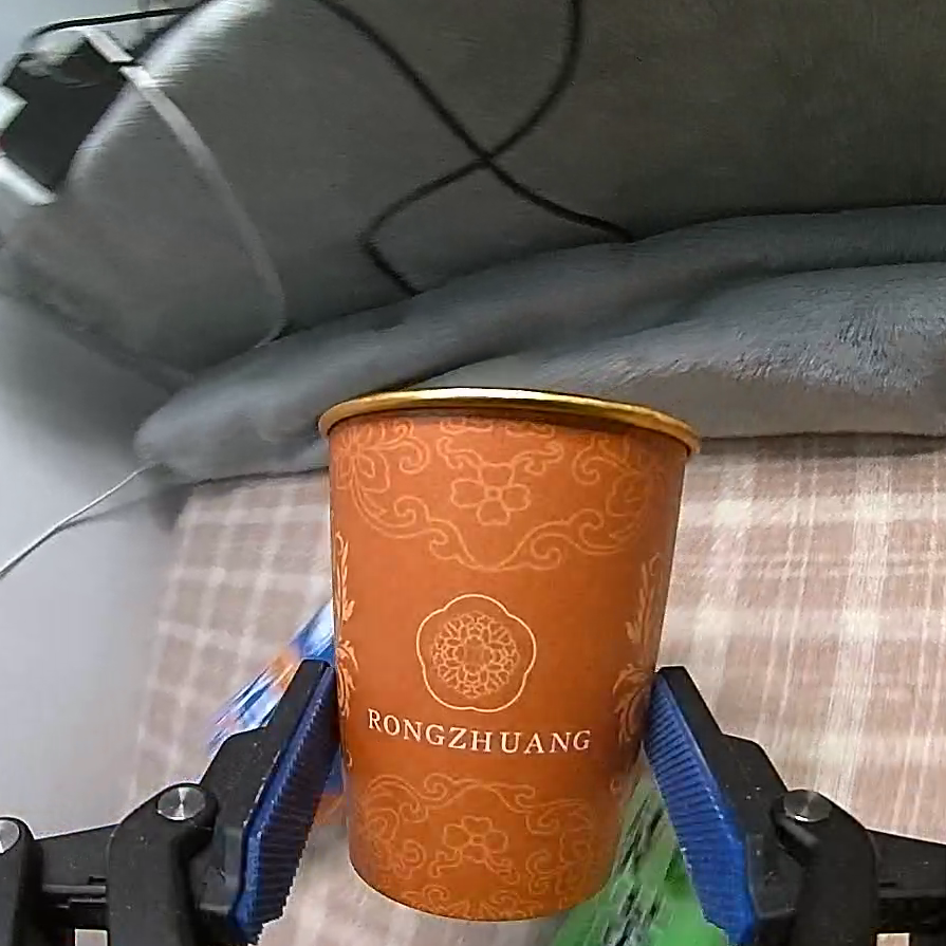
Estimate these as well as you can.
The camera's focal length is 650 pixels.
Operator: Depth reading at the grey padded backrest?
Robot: Looking through the camera, the grey padded backrest is about 0.113 m away.
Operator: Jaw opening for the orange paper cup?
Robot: A gripper closing on the orange paper cup needs an opening of about 0.054 m.
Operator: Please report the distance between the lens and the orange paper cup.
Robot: The orange paper cup lies at roughly 0.091 m from the camera.
